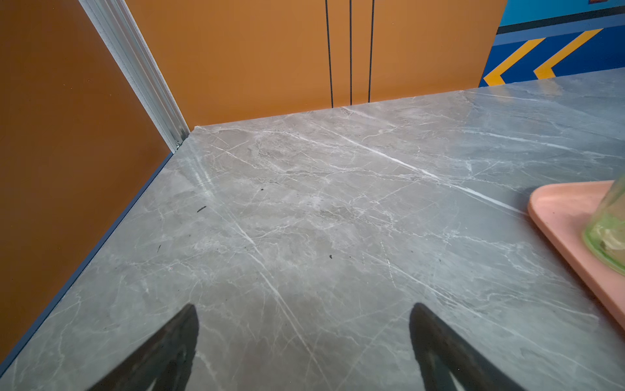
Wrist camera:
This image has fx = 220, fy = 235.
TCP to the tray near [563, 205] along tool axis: 107 mm
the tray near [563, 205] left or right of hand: Right
